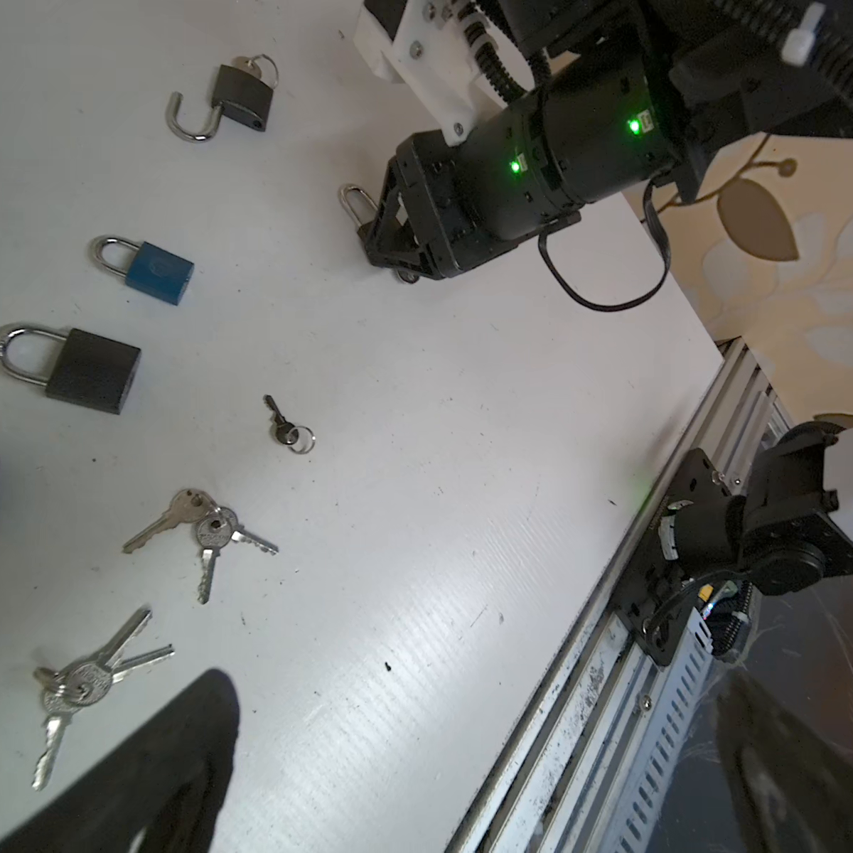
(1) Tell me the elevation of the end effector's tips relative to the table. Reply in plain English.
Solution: The tips are 18.8 centimeters up.
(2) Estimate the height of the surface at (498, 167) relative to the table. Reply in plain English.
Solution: It's 13.0 centimeters up.
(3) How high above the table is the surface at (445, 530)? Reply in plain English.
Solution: It's 0.0 centimeters up.
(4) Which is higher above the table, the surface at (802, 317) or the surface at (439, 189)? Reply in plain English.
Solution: The surface at (439, 189) is higher.
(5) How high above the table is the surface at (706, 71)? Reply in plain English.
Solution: It's 22.2 centimeters up.
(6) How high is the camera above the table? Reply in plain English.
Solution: It's 27.8 centimeters up.
